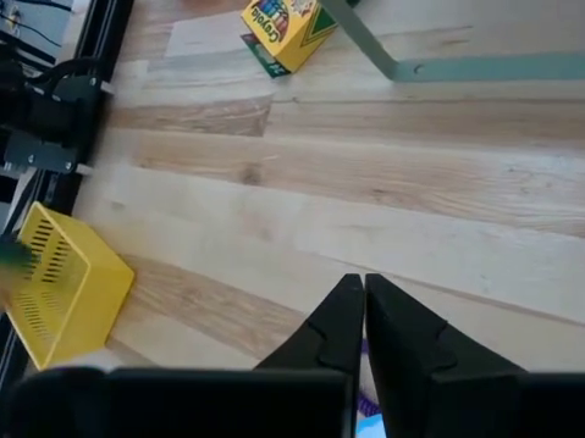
### State the distance between the gripper fingertips and the yellow-green crayon box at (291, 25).
1) 16cm 2) 28cm 3) 9cm 4) 48cm
2

